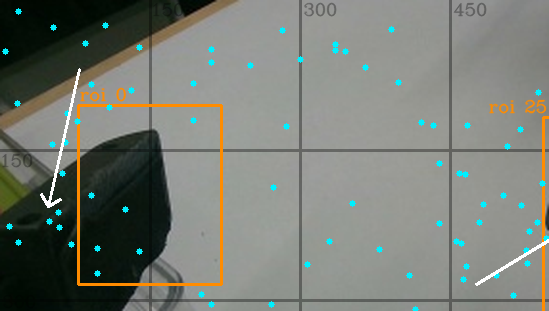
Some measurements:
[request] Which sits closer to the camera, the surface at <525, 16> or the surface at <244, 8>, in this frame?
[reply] The surface at <525, 16>.
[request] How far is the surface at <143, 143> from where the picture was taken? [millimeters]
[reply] 91 millimeters.
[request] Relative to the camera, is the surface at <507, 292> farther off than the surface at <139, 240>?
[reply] Yes.
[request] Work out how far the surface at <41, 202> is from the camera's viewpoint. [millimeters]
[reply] 71 millimeters.
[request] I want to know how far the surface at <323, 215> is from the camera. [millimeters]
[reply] 213 millimeters.
